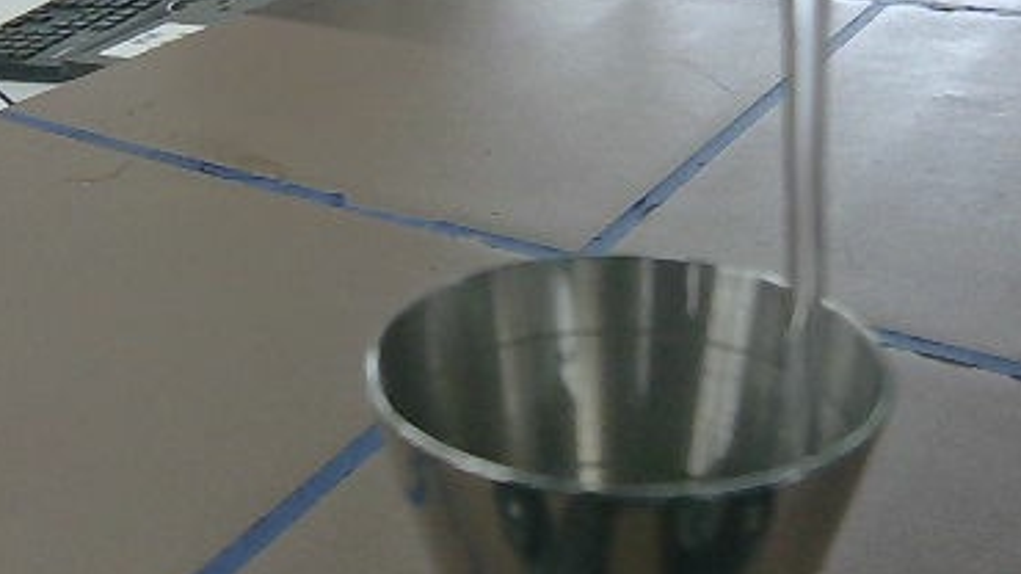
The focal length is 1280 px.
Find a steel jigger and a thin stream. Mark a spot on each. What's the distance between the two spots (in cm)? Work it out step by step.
Steel jigger: pixel (622, 500), depth ~ 13.9 cm
Thin stream: pixel (815, 4), depth ~ 15.5 cm
Offset in the image plane ~ 6.0 cm
Depth offset = 15.5 - 13.9 = 1.6 cm
Total distance = sqrt(offset in the image plane**2 + depth offset**2) = sqrt(6.0**2 + 1.6**2) = 6.2 cm
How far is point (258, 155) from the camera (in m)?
0.668
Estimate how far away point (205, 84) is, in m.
0.777
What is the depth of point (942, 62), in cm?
73.7
